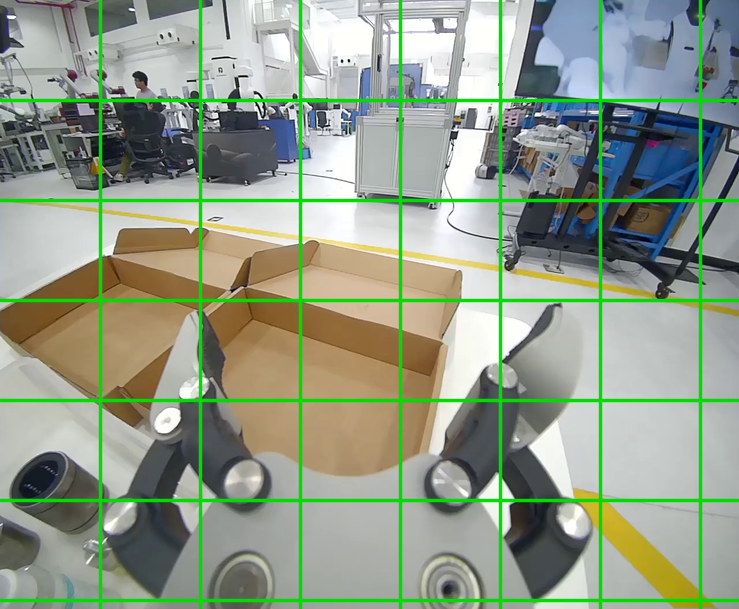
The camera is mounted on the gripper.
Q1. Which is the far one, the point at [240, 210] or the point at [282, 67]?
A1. The point at [282, 67]

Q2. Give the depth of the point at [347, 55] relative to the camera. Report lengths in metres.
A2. 5.17 metres

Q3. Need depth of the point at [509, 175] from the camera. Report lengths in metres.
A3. 4.40 metres

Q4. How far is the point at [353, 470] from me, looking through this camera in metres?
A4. 0.29 metres

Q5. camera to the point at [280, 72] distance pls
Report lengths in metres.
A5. 5.09 metres

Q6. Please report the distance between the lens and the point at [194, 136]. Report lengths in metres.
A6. 3.96 metres

